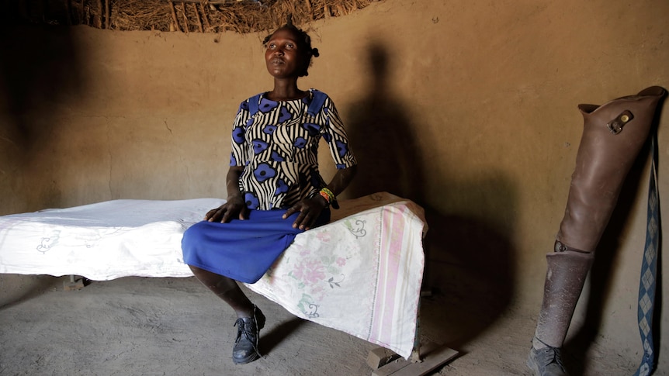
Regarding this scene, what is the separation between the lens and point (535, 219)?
205 centimetres

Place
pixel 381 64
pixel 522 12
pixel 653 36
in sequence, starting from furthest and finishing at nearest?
1. pixel 381 64
2. pixel 522 12
3. pixel 653 36

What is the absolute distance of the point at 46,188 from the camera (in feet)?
9.27

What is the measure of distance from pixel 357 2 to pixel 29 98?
228 cm

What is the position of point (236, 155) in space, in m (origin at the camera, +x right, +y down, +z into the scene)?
(-0.48, -0.16, 2.03)

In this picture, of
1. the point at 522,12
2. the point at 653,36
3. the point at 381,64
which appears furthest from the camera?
the point at 381,64

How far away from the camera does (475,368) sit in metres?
1.72

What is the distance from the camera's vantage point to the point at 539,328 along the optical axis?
1.68 meters

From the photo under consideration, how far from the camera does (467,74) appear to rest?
2258mm

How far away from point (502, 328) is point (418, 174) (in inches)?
38.2

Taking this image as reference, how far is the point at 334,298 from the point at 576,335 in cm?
115

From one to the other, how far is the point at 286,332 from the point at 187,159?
63.7 inches

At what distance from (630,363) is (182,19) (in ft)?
10.9

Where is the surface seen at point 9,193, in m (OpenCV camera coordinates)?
(-2.11, 0.04, 2.66)

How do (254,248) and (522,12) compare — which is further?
(522,12)

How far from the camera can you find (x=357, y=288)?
5.26 ft

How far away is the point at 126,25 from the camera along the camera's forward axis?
2977 millimetres

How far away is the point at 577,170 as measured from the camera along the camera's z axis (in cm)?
158

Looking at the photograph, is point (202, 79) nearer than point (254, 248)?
No

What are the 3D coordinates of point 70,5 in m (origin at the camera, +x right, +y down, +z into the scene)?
(-1.82, -1.26, 2.83)

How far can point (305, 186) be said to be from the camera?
1.90m

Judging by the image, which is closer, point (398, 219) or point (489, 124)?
point (398, 219)

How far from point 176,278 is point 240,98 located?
137cm
